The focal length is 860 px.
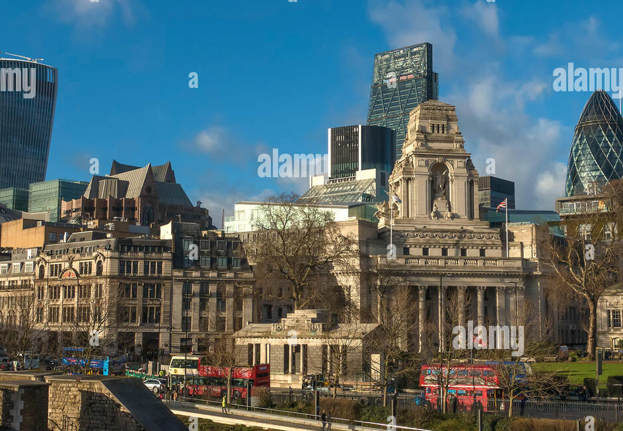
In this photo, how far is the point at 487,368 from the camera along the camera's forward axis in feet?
197

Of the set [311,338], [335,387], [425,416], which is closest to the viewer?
[425,416]

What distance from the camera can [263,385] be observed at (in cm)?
6660

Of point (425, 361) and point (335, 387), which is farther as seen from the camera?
point (425, 361)

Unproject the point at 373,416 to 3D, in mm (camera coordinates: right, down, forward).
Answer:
(3580, 11584, 49903)

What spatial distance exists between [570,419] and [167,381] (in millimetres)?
32588

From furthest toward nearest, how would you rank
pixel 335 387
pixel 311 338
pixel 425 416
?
pixel 311 338
pixel 335 387
pixel 425 416

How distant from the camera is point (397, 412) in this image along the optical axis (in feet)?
160

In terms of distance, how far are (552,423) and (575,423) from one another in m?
1.13

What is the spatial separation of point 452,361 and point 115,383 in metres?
38.1

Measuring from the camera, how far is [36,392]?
2936cm

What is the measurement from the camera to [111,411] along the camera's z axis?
31322mm

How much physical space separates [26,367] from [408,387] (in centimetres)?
3300

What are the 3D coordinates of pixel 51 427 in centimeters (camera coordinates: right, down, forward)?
(-979, 799, 3232)

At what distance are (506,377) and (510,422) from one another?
8.92m

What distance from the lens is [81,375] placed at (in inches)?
1323

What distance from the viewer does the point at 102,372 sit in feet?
260

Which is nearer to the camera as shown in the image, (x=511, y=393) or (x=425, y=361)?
(x=511, y=393)

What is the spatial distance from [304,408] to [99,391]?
23.3 meters

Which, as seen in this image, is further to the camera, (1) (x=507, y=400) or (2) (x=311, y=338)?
(2) (x=311, y=338)

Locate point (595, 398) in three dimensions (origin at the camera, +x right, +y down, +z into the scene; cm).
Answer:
(2025, 1308, 6195)

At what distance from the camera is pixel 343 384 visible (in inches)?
2517

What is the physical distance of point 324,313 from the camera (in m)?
71.7
